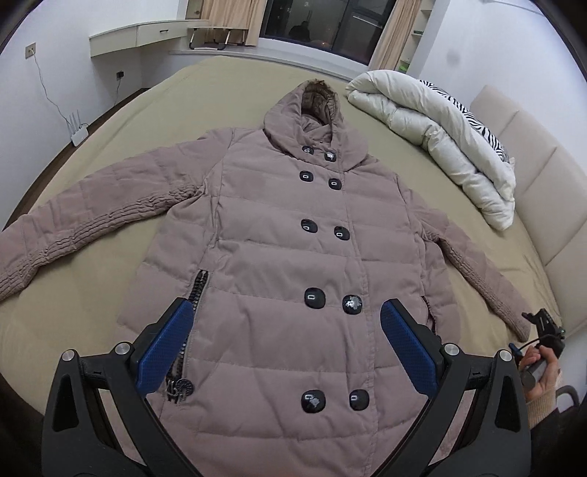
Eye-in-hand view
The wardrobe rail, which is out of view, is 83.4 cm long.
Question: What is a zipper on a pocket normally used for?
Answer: It is used to open and close the pocket.

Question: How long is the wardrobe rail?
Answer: 83.4 cm

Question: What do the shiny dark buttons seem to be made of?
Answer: They seem to be made of plastic.

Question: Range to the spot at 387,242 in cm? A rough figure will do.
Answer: 39

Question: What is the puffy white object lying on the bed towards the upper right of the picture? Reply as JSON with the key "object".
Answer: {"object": "duvet"}

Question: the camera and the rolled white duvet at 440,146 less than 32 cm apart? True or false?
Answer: False

